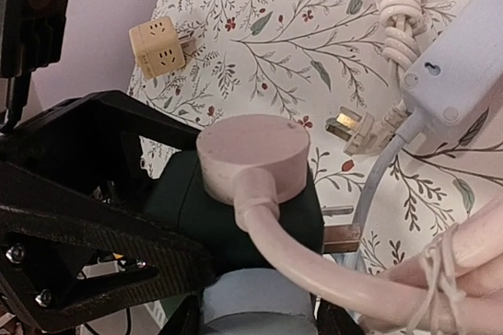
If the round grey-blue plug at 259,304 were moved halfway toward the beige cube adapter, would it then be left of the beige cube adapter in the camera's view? No
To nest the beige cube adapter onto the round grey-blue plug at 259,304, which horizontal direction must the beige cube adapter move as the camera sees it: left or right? Right
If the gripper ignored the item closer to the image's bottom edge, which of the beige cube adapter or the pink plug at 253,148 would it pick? The beige cube adapter
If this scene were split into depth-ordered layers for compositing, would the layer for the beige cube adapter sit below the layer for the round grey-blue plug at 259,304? Yes
